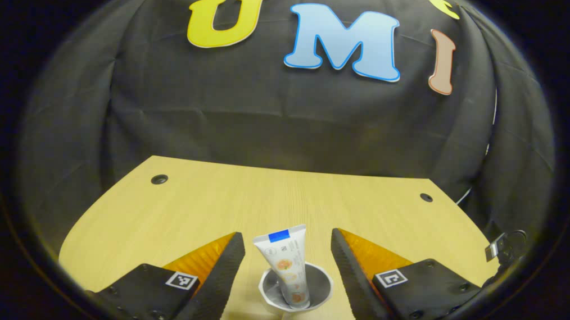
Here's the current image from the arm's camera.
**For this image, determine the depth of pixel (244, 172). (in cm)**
I'd estimate 53.4 cm.

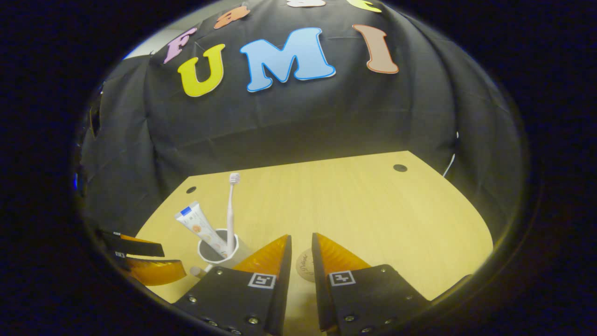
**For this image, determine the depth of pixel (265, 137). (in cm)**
I'd estimate 60.4 cm.

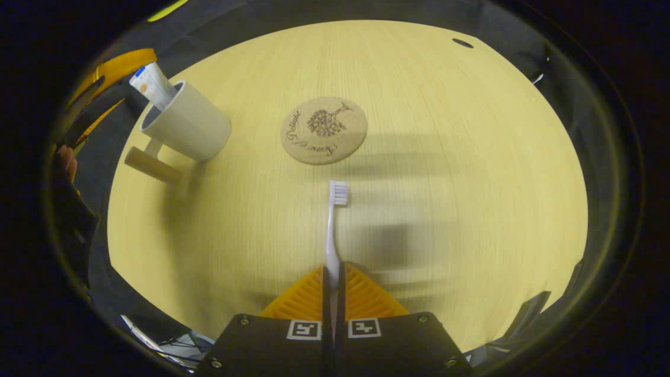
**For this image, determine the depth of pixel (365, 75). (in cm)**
I'd estimate 25.2 cm.

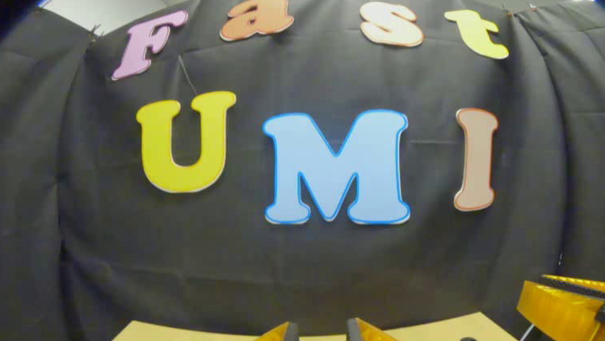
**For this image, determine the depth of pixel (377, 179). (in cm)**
I'd estimate 64.2 cm.

